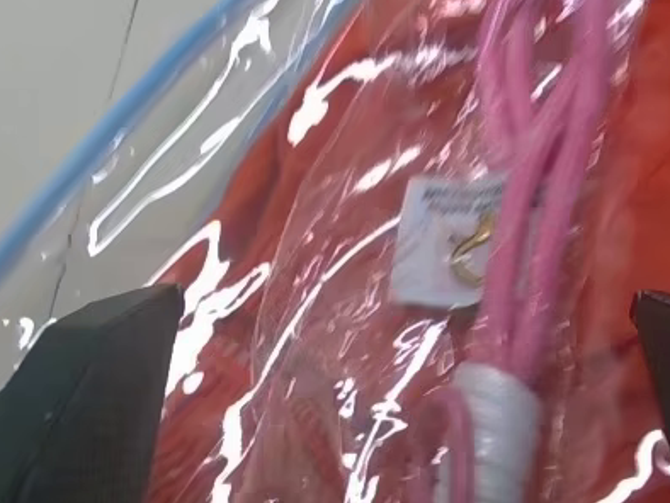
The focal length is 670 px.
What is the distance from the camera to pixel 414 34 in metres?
0.15

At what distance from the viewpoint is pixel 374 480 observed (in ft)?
0.34

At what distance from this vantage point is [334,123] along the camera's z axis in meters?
0.15

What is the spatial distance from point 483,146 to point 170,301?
0.06 meters

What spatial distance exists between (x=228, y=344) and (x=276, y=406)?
0.02m

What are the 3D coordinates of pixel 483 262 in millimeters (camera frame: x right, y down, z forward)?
(24, 2, 108)

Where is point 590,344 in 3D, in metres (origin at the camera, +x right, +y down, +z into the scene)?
(0.039, 0.014, 0.099)

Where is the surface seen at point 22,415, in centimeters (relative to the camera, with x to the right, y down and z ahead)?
(-3.0, 1.6, 6.5)

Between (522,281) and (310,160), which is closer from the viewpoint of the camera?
(522,281)

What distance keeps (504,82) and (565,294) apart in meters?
0.04

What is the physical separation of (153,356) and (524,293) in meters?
0.05

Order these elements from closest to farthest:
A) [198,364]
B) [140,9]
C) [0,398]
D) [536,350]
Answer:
[0,398] < [536,350] < [198,364] < [140,9]

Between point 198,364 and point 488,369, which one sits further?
point 198,364

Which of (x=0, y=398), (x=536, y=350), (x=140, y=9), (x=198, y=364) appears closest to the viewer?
(x=0, y=398)

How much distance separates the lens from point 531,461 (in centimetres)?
9.3

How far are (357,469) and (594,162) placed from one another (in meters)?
0.07

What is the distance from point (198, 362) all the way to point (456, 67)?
7.9 centimetres

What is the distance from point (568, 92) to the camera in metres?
0.12

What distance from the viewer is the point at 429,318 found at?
111 mm

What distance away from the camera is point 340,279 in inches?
5.00

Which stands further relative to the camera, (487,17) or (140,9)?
(140,9)

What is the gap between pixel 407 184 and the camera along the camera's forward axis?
12.6 centimetres

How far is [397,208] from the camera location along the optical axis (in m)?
0.13
